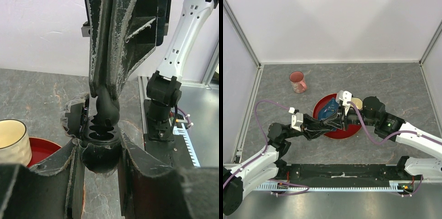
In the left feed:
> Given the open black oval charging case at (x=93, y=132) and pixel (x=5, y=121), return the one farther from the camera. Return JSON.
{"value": "pixel (x=5, y=121)"}
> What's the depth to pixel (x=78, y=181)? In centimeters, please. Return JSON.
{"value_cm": 9.0}
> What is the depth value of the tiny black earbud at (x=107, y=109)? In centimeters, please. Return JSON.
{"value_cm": 10.1}
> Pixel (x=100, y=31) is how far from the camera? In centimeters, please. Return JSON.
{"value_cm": 10.5}
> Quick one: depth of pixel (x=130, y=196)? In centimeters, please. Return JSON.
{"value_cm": 6.6}
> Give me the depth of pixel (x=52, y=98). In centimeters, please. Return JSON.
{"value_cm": 62.3}
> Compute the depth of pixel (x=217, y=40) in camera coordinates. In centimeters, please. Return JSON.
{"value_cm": 70.6}
